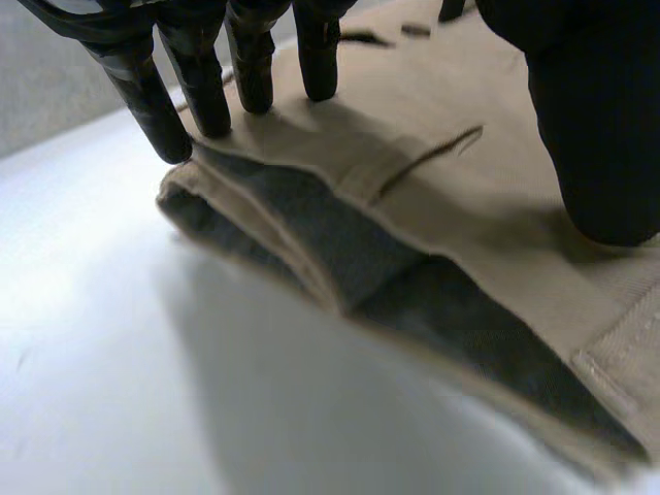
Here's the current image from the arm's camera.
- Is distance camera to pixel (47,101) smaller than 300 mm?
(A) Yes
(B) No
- (B) No
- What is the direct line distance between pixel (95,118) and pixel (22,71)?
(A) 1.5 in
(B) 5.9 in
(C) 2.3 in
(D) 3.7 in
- (D) 3.7 in
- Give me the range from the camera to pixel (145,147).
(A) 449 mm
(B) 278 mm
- (A) 449 mm
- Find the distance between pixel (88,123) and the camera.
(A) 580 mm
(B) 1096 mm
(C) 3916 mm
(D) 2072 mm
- (A) 580 mm
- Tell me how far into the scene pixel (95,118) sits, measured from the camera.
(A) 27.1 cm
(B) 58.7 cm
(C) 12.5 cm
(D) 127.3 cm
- (B) 58.7 cm
